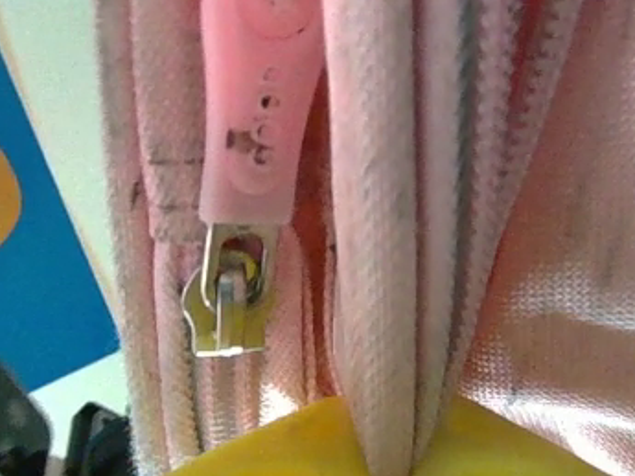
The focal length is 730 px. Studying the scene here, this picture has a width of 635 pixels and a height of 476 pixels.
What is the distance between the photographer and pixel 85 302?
2.540ft

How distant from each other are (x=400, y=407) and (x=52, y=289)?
2.407ft

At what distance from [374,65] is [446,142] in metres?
0.010

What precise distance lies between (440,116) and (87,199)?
2.387 feet

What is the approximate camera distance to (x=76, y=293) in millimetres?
769

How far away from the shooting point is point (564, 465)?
0.236 feet

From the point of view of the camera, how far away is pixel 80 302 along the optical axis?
0.772m

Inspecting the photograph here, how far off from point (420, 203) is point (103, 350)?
30.21 inches

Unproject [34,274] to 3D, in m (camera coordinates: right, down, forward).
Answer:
(-0.280, 0.035, 0.748)

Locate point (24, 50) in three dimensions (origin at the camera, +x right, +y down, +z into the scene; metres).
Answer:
(-0.279, -0.180, 0.701)

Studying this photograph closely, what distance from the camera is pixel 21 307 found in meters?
0.750

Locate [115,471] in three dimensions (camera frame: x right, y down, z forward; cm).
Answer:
(-7.2, 8.3, 27.4)

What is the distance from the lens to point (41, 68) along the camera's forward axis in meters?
0.709

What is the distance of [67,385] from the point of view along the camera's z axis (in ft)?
2.572

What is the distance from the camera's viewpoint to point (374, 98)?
0.220 feet

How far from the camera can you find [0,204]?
72.2 centimetres
